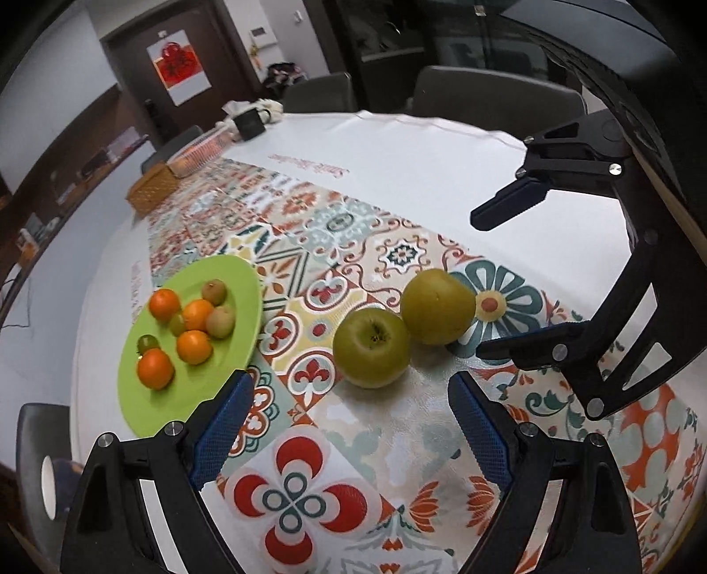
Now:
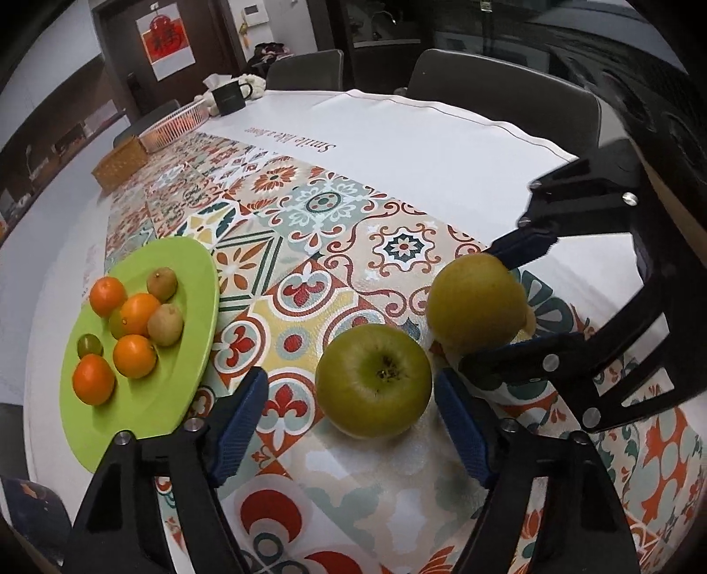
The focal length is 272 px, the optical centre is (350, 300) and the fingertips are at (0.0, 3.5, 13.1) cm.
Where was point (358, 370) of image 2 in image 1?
[358, 335]
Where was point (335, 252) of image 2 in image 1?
[350, 262]
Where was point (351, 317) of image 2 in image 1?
[362, 309]
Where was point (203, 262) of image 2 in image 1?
[247, 274]
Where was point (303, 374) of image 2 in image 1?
[327, 350]
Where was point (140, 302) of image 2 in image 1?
[198, 306]
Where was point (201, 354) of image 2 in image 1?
[249, 343]
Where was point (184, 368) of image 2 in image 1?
[235, 354]
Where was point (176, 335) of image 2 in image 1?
[229, 329]
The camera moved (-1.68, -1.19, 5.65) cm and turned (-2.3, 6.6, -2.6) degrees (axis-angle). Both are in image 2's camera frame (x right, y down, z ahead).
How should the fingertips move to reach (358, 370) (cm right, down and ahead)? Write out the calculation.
Same point in image 1: (358, 335)
Lens distortion: small
Corrected for the turn = (358, 335) rotated by (2.3, -6.6, 2.6) degrees = (325, 324)
Parallax in y = 324 - 370 = -46 px
Pixels from centre = 324 - 300 = 24 px
Depth = (focal length * move down - pixels from centre * move ahead) / parallax = (272 * (-1.19) - 24 * 5.65) / (-46) = (-323.68 - 135.6) / (-46) = -459.28 / (-46) = 10.0 cm
Right of the camera = (x - centre x) * depth / focal length = (358 - 350) * 10.0 / 272 = 0.3 cm
Down from the camera = (y - centre y) * depth / focal length = (370 - 300) * 10.0 / 272 = 2.6 cm
From the fingertips = (right, down, depth) - fingertips = (0.3, 2.6, 10.0) - (0.0, 3.5, 13.1) = (0.3, -0.9, -3.1) cm
Between the fingers? maybe
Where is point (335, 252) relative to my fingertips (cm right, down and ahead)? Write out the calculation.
Same point in image 1: (350, 262)
Lens distortion: small
Corrected for the turn = (350, 262) rotated by (2.3, -6.6, 2.6) degrees = (320, 250)
Parallax in x = 320 - 335 = -15 px
Pixels from centre = 320 - 350 = -30 px
Depth = (focal length * move right - pixels from centre * move ahead) / parallax = (272 * (-1.68) - (-30) * 5.65) / (-15) = (-456.96 - (-169.5)) / (-15) = -287.46 / (-15) = 19.2 cm
Right of the camera = (x - centre x) * depth / focal length = (335 - 350) * 19.2 / 272 = -1.1 cm
Down from the camera = (y - centre y) * depth / focal length = (252 - 300) * 19.2 / 272 = -3.4 cm
From the fingertips = (right, down, depth) - fingertips = (-1.1, -3.4, 19.2) - (0.0, 3.5, 13.1) = (-1.1, -6.9, 6.1) cm
Between the fingers? no
